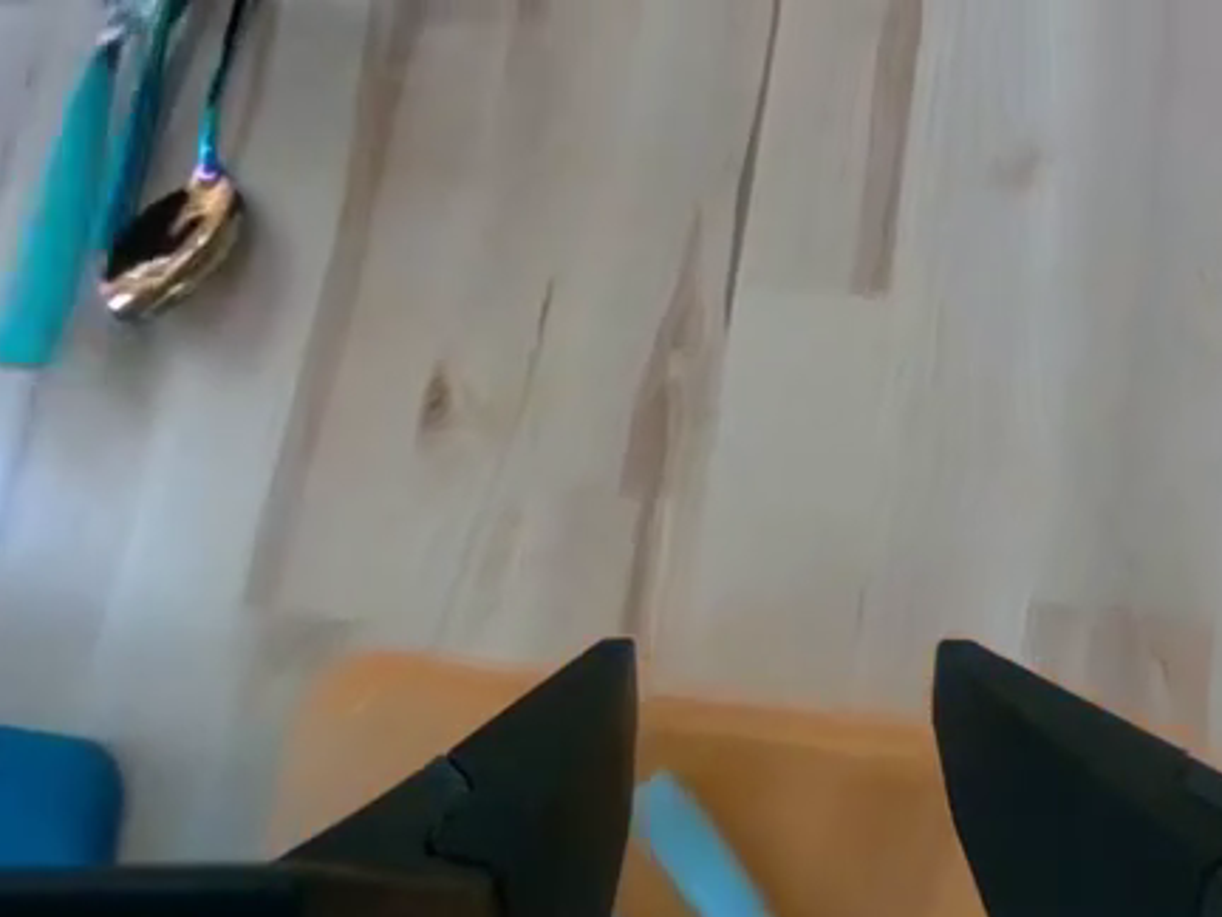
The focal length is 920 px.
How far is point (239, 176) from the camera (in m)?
0.30
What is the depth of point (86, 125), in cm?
31.5
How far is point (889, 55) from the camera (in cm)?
27.1
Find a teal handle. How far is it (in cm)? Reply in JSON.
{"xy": [46, 281], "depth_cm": 30.4}
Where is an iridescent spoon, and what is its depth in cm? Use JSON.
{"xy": [171, 250], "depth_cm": 28.1}
